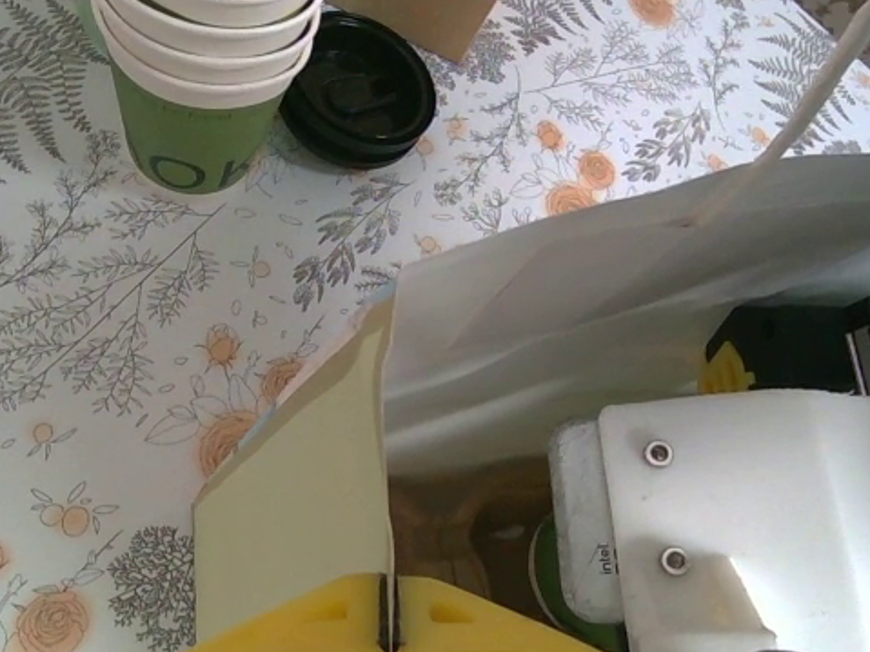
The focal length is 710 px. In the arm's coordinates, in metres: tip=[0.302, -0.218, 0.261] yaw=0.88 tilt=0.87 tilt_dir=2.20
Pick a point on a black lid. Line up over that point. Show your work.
Black lid: at (358, 106)
Going straight down, the gripper lands at: (227, 632)
Error right in the image ≈ 0.052 m
Error up in the image ≈ 0.278 m
Image right, in the arm's axes = (cos(yaw), sin(yaw)) = (cos(0.88), sin(0.88)) = (0.637, 0.771)
Image up, in the arm's axes = (-sin(yaw), cos(yaw)) = (-0.771, 0.637)
Move = error right × image right + error up × image up = 0.052 × (0.637, 0.771) + 0.278 × (-0.771, 0.637) = (-0.181, 0.217) m
Target = tip + move = (0.302, -0.218) + (-0.181, 0.217) = (0.121, -0.001) m
Distance to move = √((-0.181)² + 0.217²) = 0.283 m
Lined up before moving (within 0.02 m)? 0.283 ≥ 0.02, so no
